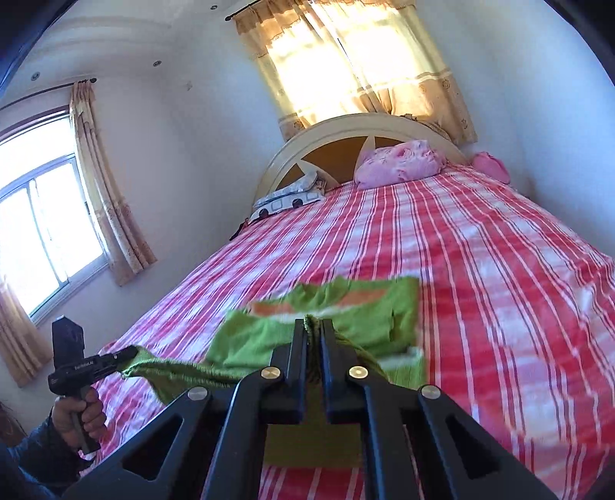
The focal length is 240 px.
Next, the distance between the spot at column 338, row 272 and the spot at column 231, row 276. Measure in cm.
43.9 centimeters
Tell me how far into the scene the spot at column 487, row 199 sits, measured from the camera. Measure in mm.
584 millimeters
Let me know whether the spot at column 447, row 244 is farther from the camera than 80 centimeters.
no
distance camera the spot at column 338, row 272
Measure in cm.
54.7 centimeters
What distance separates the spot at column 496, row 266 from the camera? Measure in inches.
12.8 inches
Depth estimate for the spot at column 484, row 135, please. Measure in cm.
113.0 centimeters
